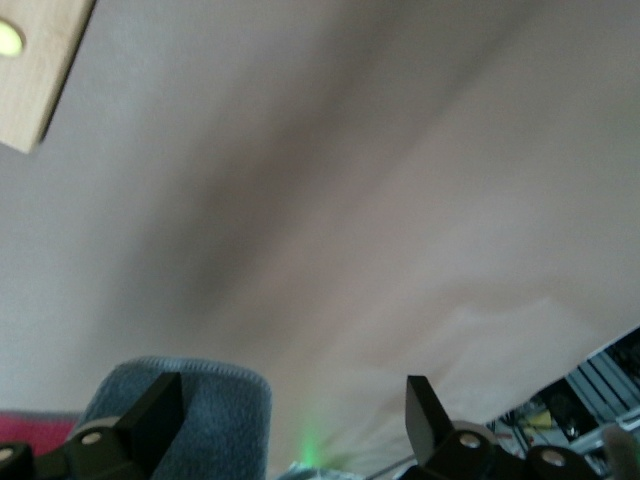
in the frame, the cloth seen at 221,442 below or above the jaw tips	below
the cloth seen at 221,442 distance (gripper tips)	4 centimetres
